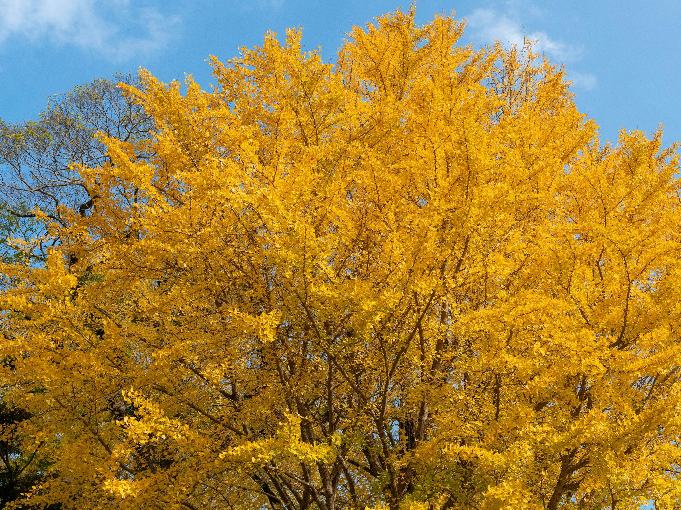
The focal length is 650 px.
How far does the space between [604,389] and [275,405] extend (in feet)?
8.68

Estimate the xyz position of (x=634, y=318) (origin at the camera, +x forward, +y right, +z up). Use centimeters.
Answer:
(451, 215, -47)

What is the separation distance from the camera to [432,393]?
494 cm

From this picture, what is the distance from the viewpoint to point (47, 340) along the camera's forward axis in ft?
18.2

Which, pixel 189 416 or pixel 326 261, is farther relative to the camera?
pixel 189 416

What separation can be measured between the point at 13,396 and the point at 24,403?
21 cm

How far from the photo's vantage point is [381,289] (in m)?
4.94

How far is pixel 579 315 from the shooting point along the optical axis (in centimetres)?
443

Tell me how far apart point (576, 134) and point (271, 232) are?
3.79 meters

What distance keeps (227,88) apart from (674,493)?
5464mm

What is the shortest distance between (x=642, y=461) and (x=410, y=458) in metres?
1.67

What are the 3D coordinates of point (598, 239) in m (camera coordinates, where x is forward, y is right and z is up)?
(4.52, 1.88, 0.11)

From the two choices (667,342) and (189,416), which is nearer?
(667,342)

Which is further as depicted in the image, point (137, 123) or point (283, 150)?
point (137, 123)

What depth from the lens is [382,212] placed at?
526 centimetres

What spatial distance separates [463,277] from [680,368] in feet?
6.56

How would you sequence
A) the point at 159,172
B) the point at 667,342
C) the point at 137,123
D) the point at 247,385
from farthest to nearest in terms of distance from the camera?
the point at 137,123, the point at 159,172, the point at 247,385, the point at 667,342

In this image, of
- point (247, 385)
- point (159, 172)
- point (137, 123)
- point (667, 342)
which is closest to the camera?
point (667, 342)

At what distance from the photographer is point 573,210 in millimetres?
5985

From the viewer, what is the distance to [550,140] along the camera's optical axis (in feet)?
20.1

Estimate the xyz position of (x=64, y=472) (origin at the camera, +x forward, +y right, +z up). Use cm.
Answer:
(617, -245, -196)

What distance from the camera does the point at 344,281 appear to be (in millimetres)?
4862

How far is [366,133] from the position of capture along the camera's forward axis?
20.0ft
